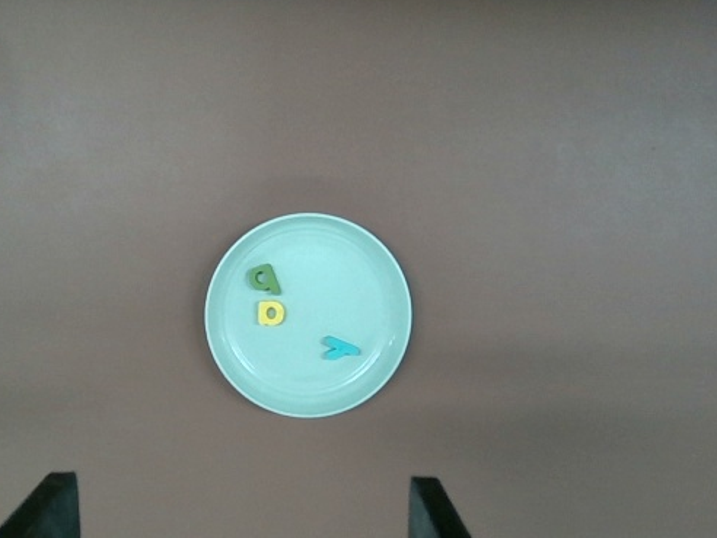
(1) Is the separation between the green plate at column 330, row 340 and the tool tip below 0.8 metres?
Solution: yep
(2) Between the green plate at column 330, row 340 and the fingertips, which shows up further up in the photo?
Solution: the green plate at column 330, row 340
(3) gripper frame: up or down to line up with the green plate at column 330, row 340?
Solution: down
